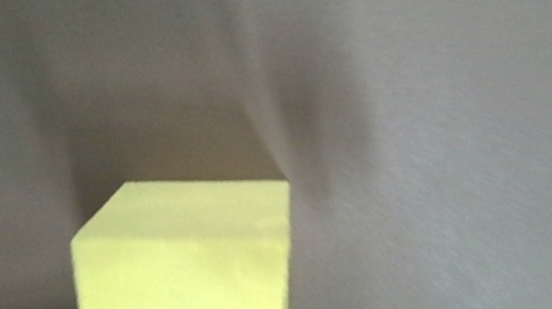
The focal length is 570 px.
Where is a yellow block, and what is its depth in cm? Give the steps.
Position in the image: (180, 264)
Edge pixels: (79, 302), (286, 302)
Apparent span = 286 - 79 = 207 px
Real span ≈ 5.6 cm
Distance = focal length × real span / apparent span = 570 × 5.6 / 207 = 15.4 cm
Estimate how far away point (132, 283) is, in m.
0.148
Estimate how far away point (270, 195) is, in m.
0.194
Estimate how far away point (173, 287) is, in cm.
14.8
